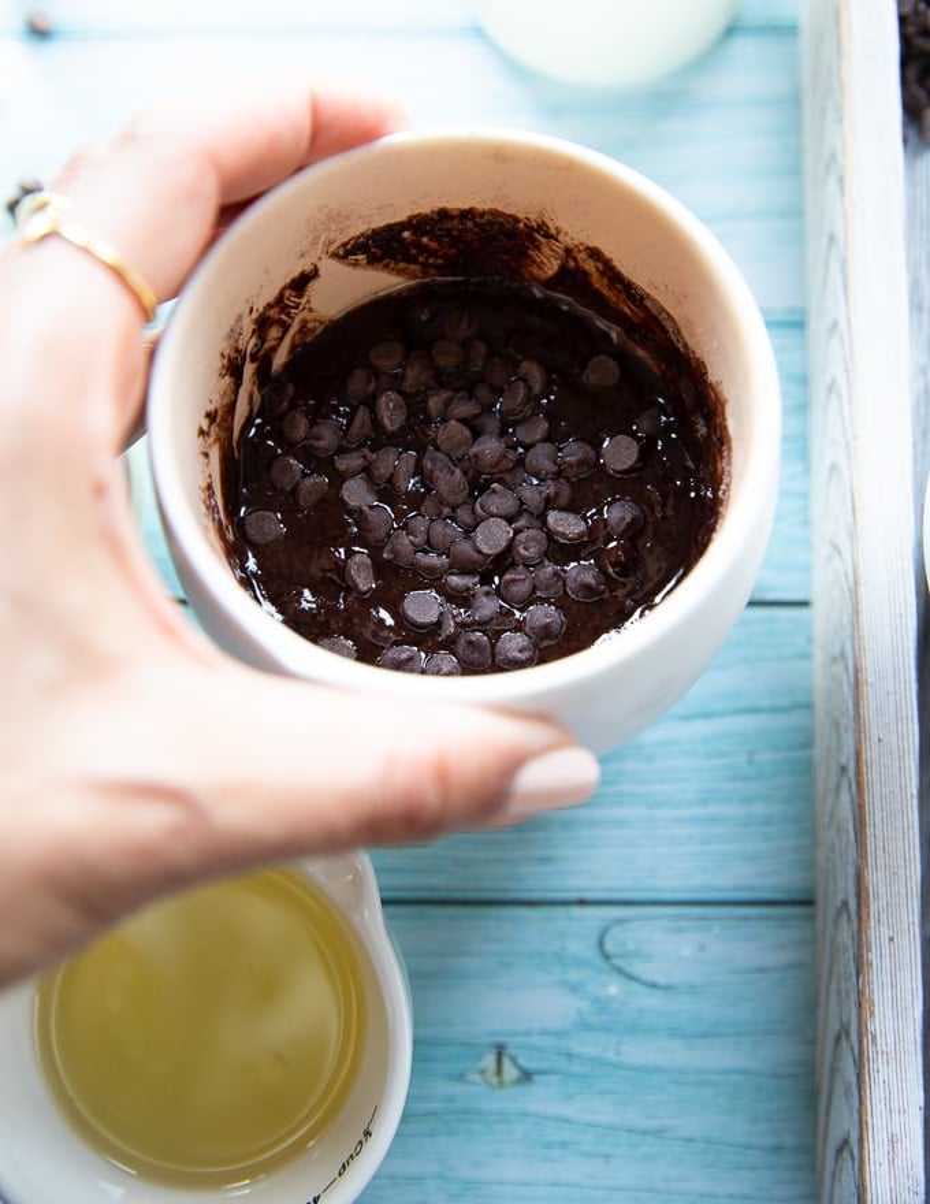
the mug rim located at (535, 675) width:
0.090 metres
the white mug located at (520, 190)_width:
0.095 metres
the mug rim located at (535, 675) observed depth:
0.287 metres
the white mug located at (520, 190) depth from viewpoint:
0.323 metres
